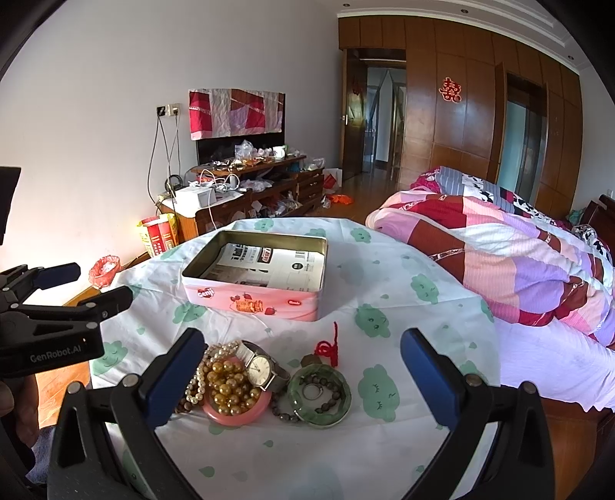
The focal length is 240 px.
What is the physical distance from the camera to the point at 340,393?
206mm

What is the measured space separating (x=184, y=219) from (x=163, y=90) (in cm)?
91.8

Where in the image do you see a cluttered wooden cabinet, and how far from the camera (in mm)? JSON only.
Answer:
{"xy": [246, 196], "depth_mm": 1454}

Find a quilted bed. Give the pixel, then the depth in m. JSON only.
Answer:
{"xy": [500, 246], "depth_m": 0.527}

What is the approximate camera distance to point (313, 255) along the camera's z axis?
0.417 meters

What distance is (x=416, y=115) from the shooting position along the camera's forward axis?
2.294m

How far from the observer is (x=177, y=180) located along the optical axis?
1416mm

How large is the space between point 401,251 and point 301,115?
234.9 centimetres

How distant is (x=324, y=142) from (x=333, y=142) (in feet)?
0.811

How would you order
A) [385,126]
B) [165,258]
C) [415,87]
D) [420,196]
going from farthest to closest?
[385,126] > [415,87] > [420,196] > [165,258]

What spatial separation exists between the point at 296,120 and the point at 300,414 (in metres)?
2.539

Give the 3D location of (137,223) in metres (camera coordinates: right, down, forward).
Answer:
(-1.073, -0.254, 1.272)

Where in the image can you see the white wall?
[96,96]

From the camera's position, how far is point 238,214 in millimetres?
1461

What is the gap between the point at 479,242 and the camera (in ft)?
1.925

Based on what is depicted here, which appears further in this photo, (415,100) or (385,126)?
(385,126)

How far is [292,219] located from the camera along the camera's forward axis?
0.542m

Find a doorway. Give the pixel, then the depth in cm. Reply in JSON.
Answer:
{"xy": [379, 115], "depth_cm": 368.1}

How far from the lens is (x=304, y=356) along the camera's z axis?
25.2cm

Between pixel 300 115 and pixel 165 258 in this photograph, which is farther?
pixel 300 115

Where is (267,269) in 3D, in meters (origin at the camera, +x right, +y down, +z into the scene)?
(-0.055, 0.012, 0.392)
